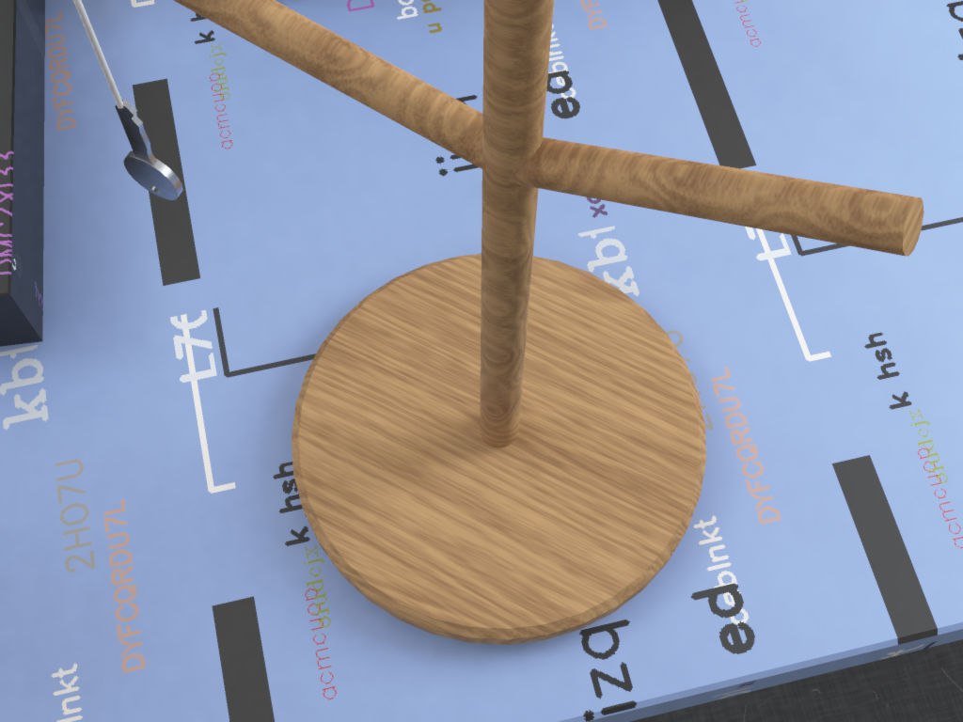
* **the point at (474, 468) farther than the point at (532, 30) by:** 8.1 inches
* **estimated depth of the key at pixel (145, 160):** 16.7 inches
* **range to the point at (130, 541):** 18.5 inches
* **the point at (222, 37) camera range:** 22.3 inches
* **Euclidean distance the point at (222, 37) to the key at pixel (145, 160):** 6.3 inches
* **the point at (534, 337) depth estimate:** 19.3 inches
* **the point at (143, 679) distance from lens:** 17.6 inches
